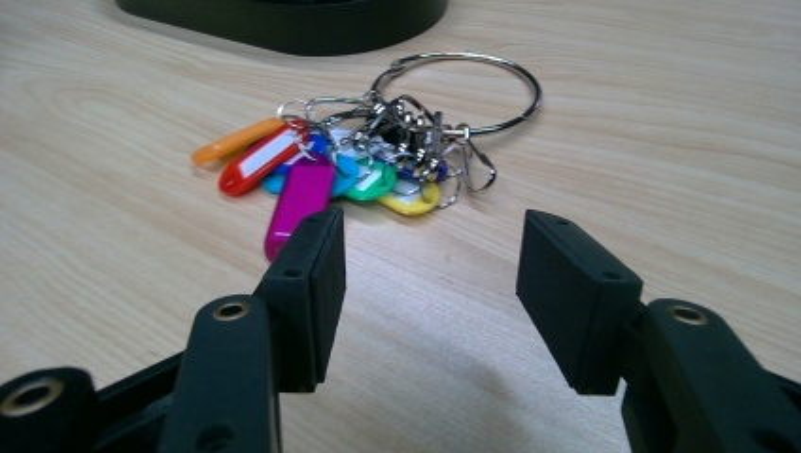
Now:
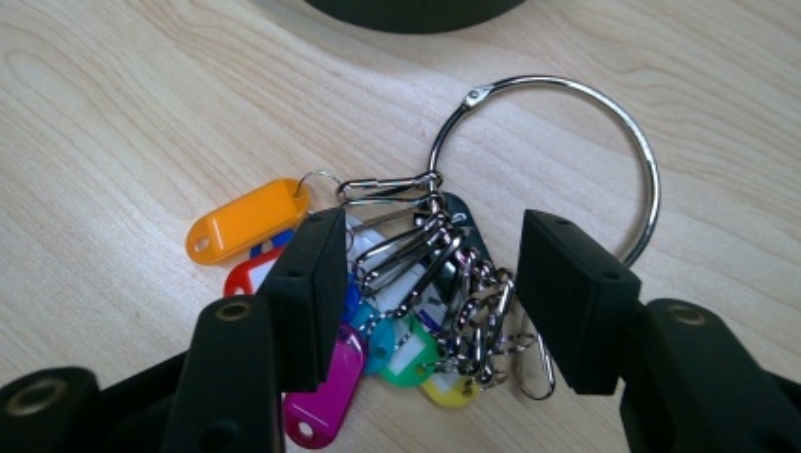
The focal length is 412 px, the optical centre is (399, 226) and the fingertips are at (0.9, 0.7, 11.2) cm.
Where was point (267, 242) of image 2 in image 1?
[256, 141]
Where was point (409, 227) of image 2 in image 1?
[364, 124]
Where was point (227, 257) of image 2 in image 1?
[223, 155]
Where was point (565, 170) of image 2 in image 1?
[472, 90]
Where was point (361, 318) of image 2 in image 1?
[329, 152]
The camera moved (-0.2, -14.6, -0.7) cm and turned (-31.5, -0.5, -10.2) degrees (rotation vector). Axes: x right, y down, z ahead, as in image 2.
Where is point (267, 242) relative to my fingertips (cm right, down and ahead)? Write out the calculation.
Same point in image 1: (256, 141)
Lens distortion: small
Without the rotation = (256, 141) rotated by (31.5, 0.5, 10.2) degrees = (257, -197)
Parallax in y = -197 − 242 = -439 px
Pixels from centre = -197 − 226 = -423 px
Depth = (focal length × move down − pixels from centre × move ahead) / parallax = (412 × (-14.6) − (-423) × (-0.7)) / (-439) = (-6015.2 − 296.1) / (-439) = -6311.3 / (-439) = 14.4 cm
Right of the camera = (x − centre x) × depth / focal length = (267 − 399) × 14.4 / 412 = -4.6 cm
Down from the camera = (y − centre y) × depth / focal length = (242 − 226) × 14.4 / 412 = 0.6 cm
From the fingertips = (right, down, depth) − fingertips = (-4.6, 0.6, 14.4) − (0.9, 0.7, 11.2) = (-5.5, -0.1, 3.2) cm
Between the fingers? no
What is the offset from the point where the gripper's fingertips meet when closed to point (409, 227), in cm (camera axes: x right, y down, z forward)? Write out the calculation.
Same point in image 1: (364, 124)
Lens distortion: small
Without the rotation = (364, 124) rotated by (31.5, 0.5, 10.2) degrees = (407, -197)
Parallax in y = -197 − 227 = -424 px
Pixels from centre = -197 − 226 = -423 px
Depth = (focal length × move down − pixels from centre × move ahead) / parallax = (412 × (-14.6) − (-423) × (-0.7)) / (-424) = (-6015.2 − 296.1) / (-424) = -6311.3 / (-424) = 14.9 cm
Right of the camera = (x − centre x) × depth / focal length = (409 − 399) × 14.9 / 412 = 0.4 cm
Down from the camera = (y − centre y) × depth / focal length = (227 − 226) × 14.9 / 412 = 0.0 cm
From the fingertips = (right, down, depth) − fingertips = (0.4, 0.0, 14.9) − (0.9, 0.7, 11.2) = (-0.5, -0.7, 3.7) cm
Between the fingers? no
